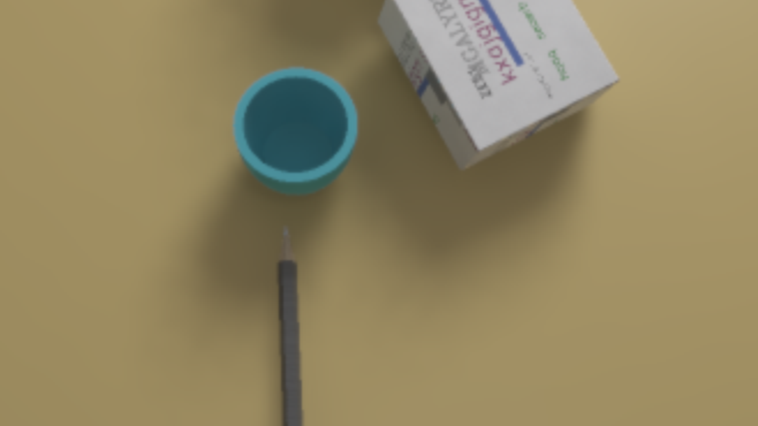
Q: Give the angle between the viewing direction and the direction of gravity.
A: approximately 19 deg
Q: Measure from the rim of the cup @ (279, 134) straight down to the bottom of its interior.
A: approximately 1.4 inches
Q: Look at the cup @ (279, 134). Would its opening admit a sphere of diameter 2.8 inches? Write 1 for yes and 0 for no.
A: 0
